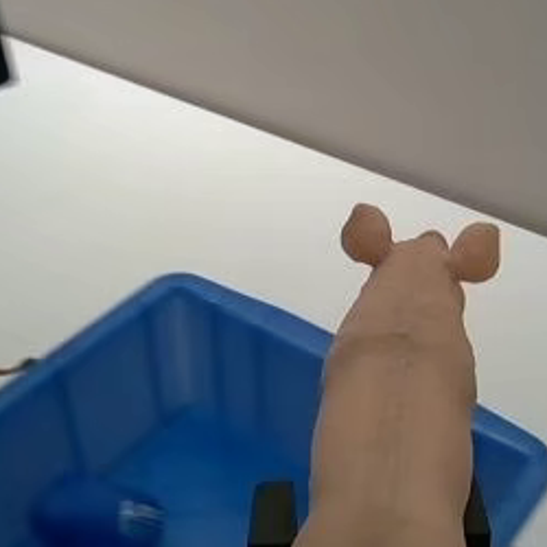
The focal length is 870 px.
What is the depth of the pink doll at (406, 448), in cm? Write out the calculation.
Real size ≈ 2.8 cm
Edges: (313, 435), (471, 458)
Size in pixels = √((471 - 313)² + (458 - 435)²) = 160 px
Depth = focal length × real size / size in pixels = 870 × 2.8 / 160 = 15.2 cm
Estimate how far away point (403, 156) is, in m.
0.577
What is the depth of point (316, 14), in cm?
56.5
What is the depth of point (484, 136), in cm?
53.4
